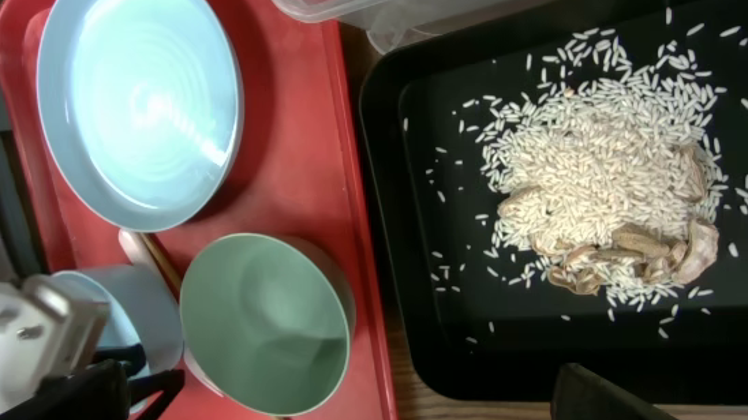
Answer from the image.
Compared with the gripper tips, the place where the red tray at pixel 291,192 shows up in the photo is higher.
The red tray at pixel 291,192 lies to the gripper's left.
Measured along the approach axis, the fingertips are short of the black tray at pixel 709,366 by 3.8 inches.
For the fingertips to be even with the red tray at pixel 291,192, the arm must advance 8.1 inches.
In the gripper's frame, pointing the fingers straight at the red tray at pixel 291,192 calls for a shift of 1.3 inches left and 1.4 inches down.
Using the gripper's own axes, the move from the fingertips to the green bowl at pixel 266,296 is 2.1 inches left, 4.3 inches down and 7.6 inches forward.
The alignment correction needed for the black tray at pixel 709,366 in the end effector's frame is 7.1 inches right and 3.3 inches down.
